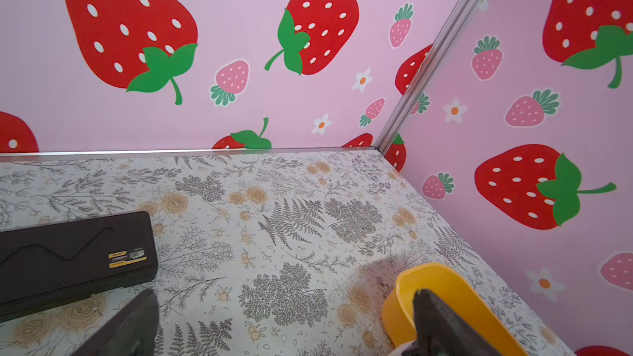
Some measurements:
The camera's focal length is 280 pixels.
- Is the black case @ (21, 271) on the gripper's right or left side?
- Left
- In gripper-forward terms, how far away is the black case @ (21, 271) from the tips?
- ~0.145 m
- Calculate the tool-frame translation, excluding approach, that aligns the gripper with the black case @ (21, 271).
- 0.278 m to the left, then 0.152 m down
